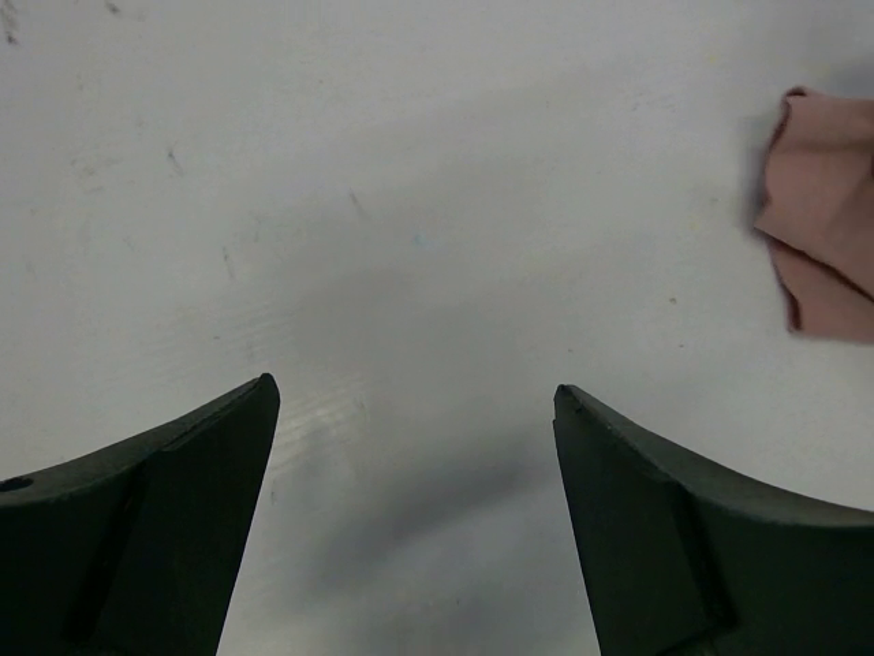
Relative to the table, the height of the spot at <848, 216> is 2.3 cm.
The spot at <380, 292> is 0.0 cm above the table.
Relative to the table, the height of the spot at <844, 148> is 1.9 cm.
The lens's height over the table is 23.5 cm.
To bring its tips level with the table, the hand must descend 8.6 cm.
